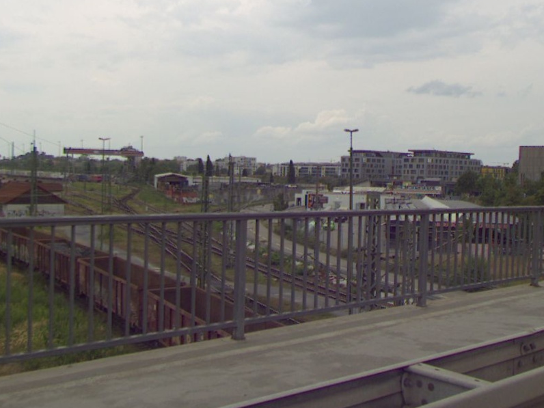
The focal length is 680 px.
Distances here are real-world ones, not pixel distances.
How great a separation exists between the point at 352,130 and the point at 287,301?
14.6m

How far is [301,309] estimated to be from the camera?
47.7 m

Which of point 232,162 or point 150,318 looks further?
point 232,162

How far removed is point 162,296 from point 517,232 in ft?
106

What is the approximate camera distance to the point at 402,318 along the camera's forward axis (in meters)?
39.5

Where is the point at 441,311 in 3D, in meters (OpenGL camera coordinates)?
(12.29, -7.44, -48.50)

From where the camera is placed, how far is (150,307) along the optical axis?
37.7m

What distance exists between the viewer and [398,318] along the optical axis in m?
39.6

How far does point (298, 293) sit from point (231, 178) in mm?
17609

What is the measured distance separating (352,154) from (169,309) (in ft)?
52.9

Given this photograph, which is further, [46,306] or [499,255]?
[46,306]

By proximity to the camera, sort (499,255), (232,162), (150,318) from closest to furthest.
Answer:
(499,255) < (150,318) < (232,162)

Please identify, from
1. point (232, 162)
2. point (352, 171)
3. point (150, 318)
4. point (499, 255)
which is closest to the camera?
point (499, 255)

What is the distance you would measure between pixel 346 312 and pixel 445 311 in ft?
23.5

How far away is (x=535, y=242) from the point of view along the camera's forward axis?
8.37 metres

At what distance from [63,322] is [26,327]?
1.98m

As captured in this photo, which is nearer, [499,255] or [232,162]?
[499,255]

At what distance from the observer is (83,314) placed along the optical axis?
47113mm

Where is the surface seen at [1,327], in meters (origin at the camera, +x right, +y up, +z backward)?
(-14.66, -6.42, -37.99)

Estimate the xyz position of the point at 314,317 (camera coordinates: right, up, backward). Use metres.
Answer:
(2.94, -7.50, -46.68)

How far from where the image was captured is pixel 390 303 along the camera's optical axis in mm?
52280

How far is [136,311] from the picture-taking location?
1572 inches

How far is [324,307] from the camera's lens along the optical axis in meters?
50.2
